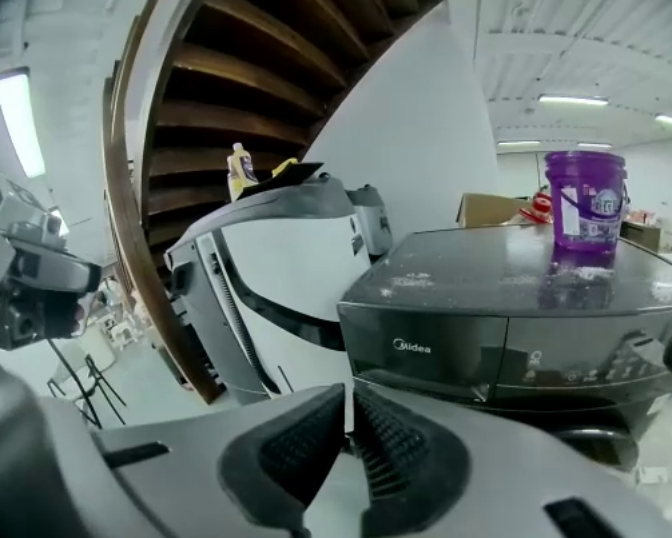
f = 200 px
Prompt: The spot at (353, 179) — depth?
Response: 62.3 in.

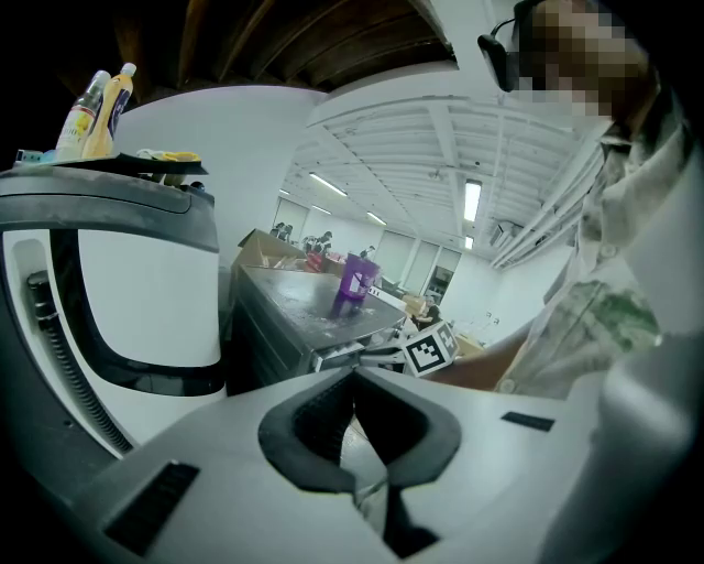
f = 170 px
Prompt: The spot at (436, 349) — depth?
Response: 9.5 in.

